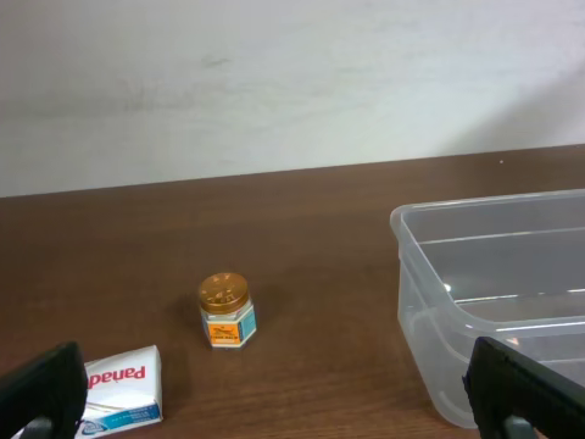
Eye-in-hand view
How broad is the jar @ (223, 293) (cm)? I'd put it at 3.9 cm.
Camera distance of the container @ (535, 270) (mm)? Its depth is about 326 mm.
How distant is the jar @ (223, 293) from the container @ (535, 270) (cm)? My estimate is 25.7 cm.
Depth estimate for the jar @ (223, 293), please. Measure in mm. It's 297 mm away.
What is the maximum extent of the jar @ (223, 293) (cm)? close to 5.9 cm
